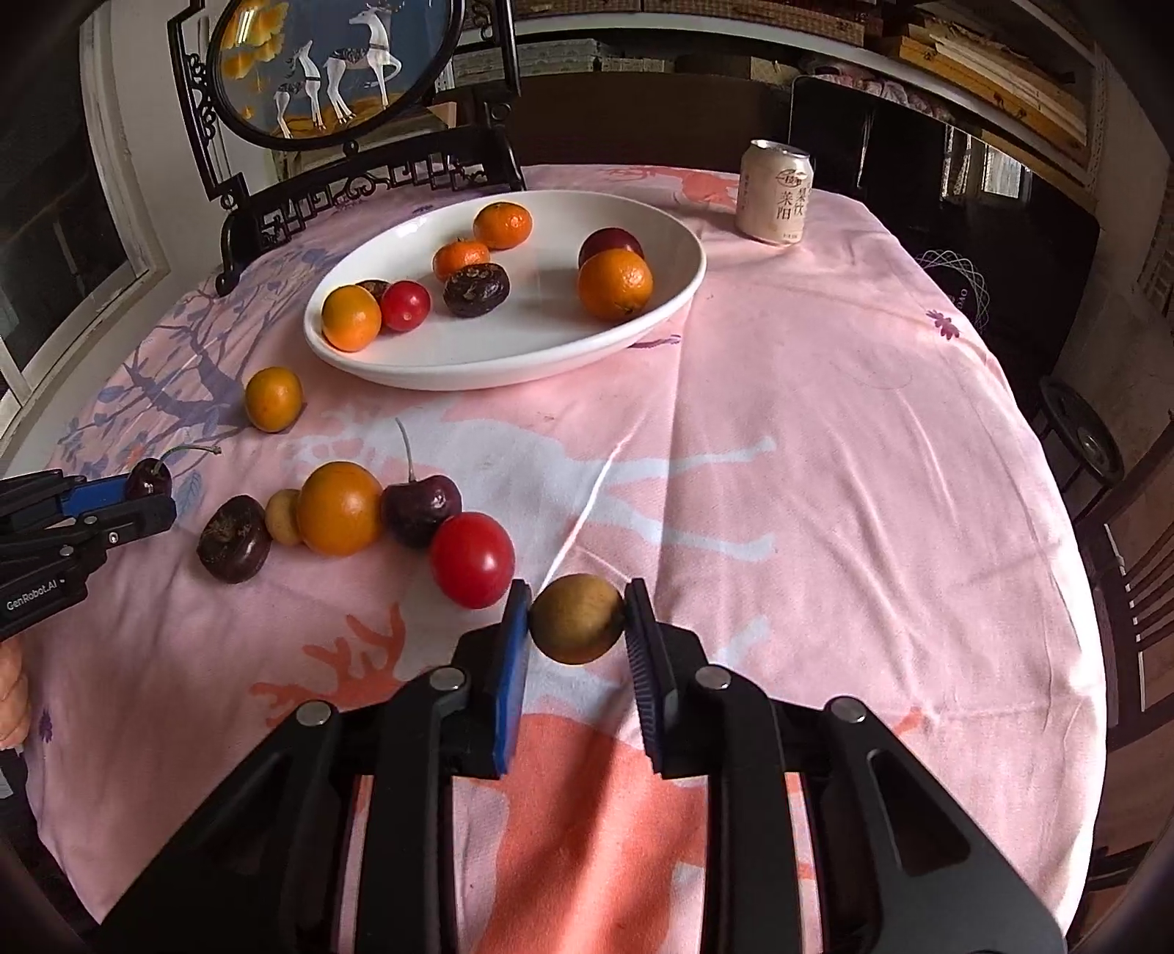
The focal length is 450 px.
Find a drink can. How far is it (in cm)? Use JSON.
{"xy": [776, 173], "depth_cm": 28.1}
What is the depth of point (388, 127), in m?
0.882
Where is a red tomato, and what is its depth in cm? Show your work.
Position in the image: (470, 555)
Edges: (455, 516), (490, 605)
Span in pixels = √((490 − 455)² + (605 − 516)²) = 96 px
Physical span ≈ 3.1 cm
Distance = focal length × physical span / span in pixels = 450 × 3.1 / 96 = 14.5 cm
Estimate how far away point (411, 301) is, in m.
0.232
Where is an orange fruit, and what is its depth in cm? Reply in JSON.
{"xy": [336, 508], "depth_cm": 14.8}
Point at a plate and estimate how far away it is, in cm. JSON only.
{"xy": [540, 332], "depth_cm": 23.9}
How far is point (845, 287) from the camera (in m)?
0.266
